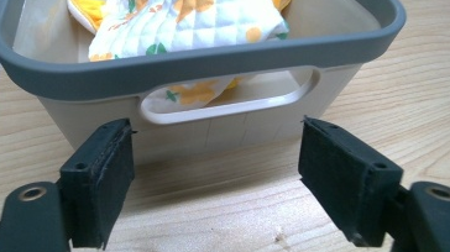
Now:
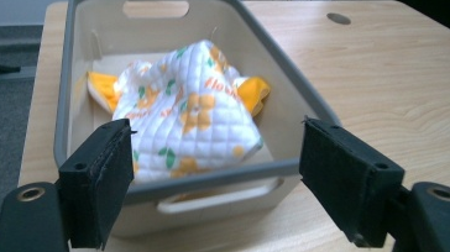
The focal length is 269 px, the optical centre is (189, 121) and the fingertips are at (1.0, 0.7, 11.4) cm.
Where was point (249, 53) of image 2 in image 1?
out of view
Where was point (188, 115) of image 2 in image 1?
out of view
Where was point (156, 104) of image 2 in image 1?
[146, 7]
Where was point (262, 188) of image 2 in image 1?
[289, 95]
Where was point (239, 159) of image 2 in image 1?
[255, 42]
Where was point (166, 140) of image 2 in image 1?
[155, 34]
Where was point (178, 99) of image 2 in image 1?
out of view
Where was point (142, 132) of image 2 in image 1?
[126, 32]
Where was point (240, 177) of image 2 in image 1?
[256, 58]
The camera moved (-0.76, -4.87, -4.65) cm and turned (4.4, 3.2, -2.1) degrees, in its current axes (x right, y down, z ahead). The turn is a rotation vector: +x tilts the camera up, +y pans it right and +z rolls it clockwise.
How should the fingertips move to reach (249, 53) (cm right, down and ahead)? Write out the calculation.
In image 1: out of view, so can't triangulate
Estimated depth ≈ 30.3 cm
Right of the camera = (x - centre x) × depth / focal length = (249 - 189) × 30.3 / 269 = 6.8 cm
Down from the camera = (y - centre y) × depth / focal length = (53 - 121) × 30.3 / 269 = -7.7 cm
Offset = (right, down, depth) - fingertips = (6.8, -7.7, 30.3) - (1.0, 0.7, 11.4) = (5.8, -8.4, 18.9) cm
If I closed now, would that point be between the fingertips? no
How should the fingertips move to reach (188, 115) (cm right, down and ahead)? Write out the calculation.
In image 1: out of view, so can't triangulate
Estimated depth ≈ 19.0 cm
Right of the camera = (x - centre x) × depth / focal length = (188 - 189) × 19.0 / 269 = -0.1 cm
Down from the camera = (y - centre y) × depth / focal length = (115 - 121) × 19.0 / 269 = -0.4 cm
Offset = (right, down, depth) - fingertips = (-0.1, -0.4, 19.0) - (1.0, 0.7, 11.4) = (-1.1, -1.1, 7.6) cm
If I closed now, would that point be between the fingertips? no
